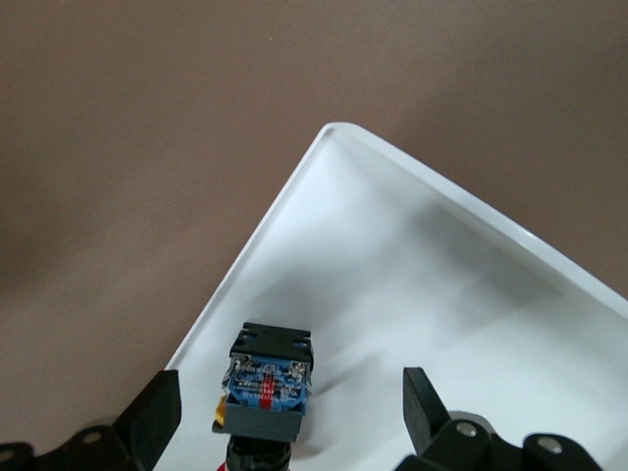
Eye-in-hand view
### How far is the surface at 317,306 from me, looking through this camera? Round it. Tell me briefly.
The surface at 317,306 sits about 0.18 m away.

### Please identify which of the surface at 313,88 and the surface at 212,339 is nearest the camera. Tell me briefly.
The surface at 212,339 is closer.

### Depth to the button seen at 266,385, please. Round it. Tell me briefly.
0.16 m or so.

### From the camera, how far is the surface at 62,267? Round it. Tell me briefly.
It's about 0.33 m away.

